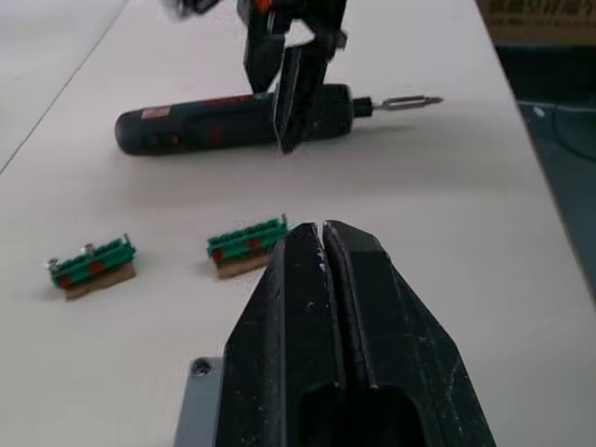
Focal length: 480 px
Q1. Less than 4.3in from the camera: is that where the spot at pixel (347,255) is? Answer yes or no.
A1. Yes

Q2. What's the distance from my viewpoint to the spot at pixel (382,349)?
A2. Looks like 2.5in.

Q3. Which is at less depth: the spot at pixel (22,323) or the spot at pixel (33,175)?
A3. The spot at pixel (22,323) is closer.

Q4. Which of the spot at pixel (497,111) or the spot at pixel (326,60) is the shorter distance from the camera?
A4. The spot at pixel (326,60) is closer.

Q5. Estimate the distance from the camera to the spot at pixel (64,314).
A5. 10.5in or so.

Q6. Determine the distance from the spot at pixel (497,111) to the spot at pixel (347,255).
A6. I'd say 12.7in.

